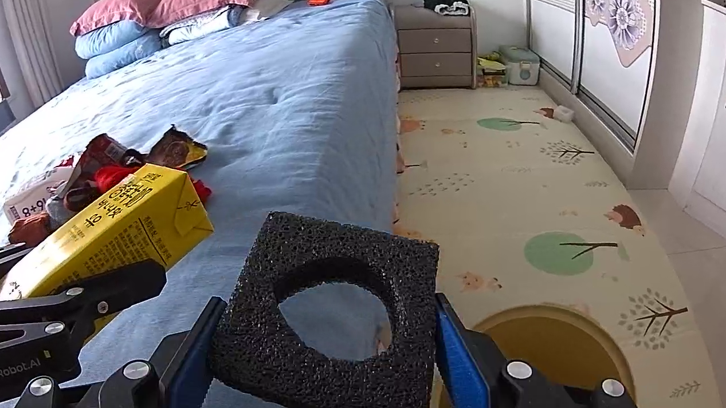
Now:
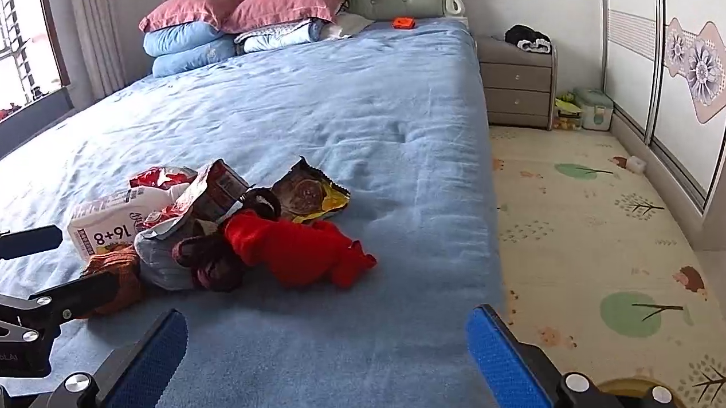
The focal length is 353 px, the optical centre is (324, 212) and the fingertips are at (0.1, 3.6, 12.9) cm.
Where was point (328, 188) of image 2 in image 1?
[190, 146]
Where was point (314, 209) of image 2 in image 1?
[180, 163]
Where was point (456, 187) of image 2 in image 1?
[303, 132]
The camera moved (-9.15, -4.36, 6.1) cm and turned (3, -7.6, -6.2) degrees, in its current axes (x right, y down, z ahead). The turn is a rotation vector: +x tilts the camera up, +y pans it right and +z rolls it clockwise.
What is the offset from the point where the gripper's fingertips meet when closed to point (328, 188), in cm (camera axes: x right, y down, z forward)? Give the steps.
Same point in image 1: (190, 146)
Lens distortion: too large to triangulate
Depth by eye ≈ 31.6 cm
Right of the camera = (x − centre x) × depth / focal length = (328 − 324) × 31.6 / 353 = 0.4 cm
Down from the camera = (y − centre y) × depth / focal length = (188 − 212) × 31.6 / 353 = -2.1 cm
From the fingertips = (right, down, depth) − fingertips = (0.4, -2.1, 31.6) − (0.1, 3.6, 12.9) = (0.3, -5.7, 18.7) cm
Would closing now pinch that exact spot? no
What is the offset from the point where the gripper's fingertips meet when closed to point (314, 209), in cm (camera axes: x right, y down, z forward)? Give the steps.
Same point in image 1: (180, 163)
Lens distortion: too large to triangulate
Depth by eye ≈ 30.8 cm
Right of the camera = (x − centre x) × depth / focal length = (314 − 324) × 30.8 / 353 = -0.9 cm
Down from the camera = (y − centre y) × depth / focal length = (209 − 212) × 30.8 / 353 = -0.3 cm
From the fingertips = (right, down, depth) − fingertips = (-0.9, -0.3, 30.8) − (0.1, 3.6, 12.9) = (-1.0, -3.9, 17.9) cm
Would closing now pinch that exact spot? no
